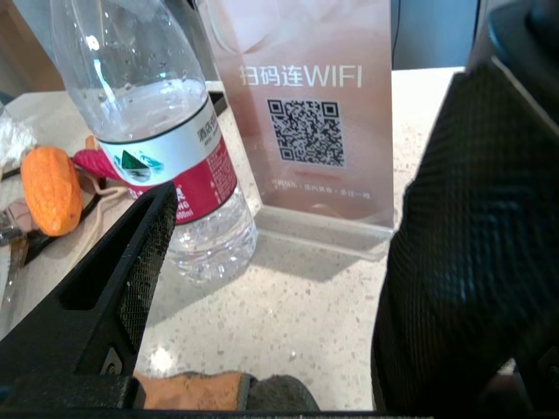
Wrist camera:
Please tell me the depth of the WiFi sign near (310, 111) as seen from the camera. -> About 22.0 cm
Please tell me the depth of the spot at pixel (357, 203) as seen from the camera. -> About 25.5 cm
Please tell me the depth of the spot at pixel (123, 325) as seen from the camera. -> About 8.6 cm
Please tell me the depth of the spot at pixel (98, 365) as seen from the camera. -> About 7.4 cm
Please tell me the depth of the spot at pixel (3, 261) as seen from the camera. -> About 28.0 cm
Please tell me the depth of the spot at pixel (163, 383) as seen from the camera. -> About 19.0 cm
